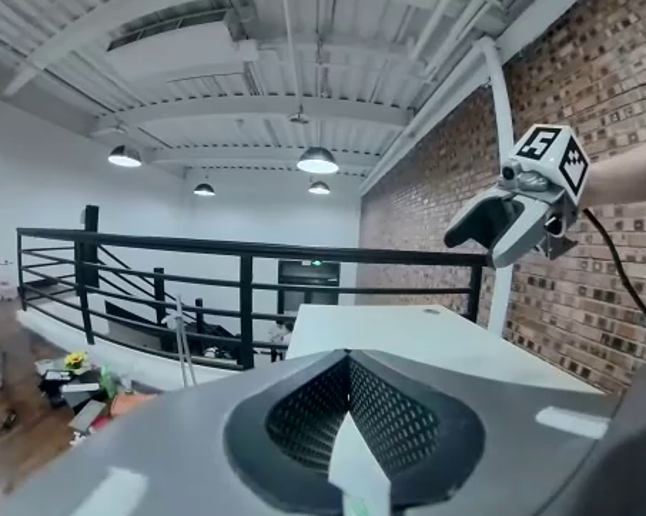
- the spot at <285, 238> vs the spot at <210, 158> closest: The spot at <210, 158>.
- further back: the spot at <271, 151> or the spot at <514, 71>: The spot at <271, 151>.
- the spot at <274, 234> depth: 5.46 m.
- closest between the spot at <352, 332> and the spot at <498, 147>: The spot at <352, 332>.
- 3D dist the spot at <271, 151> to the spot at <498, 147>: 4.37 m.
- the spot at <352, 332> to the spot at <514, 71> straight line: 1.88 m.
